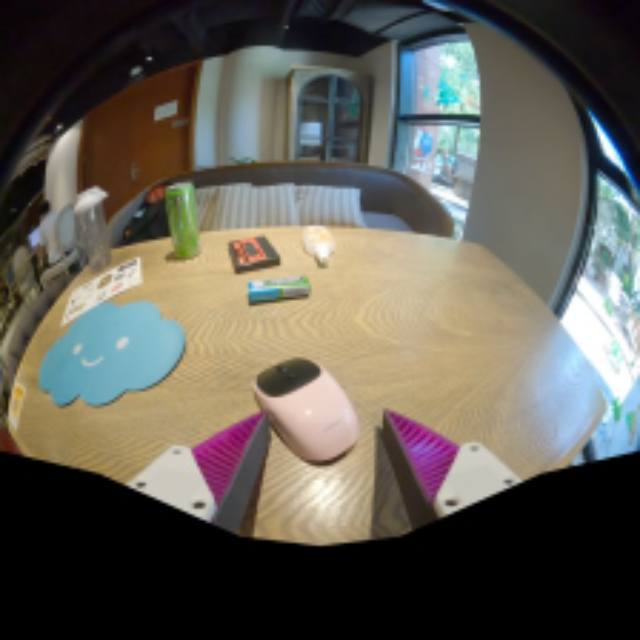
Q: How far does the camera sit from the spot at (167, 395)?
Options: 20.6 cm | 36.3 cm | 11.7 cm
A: 20.6 cm
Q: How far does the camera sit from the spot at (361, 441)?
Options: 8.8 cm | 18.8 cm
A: 18.8 cm
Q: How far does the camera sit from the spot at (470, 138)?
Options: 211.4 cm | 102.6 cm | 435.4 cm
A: 102.6 cm
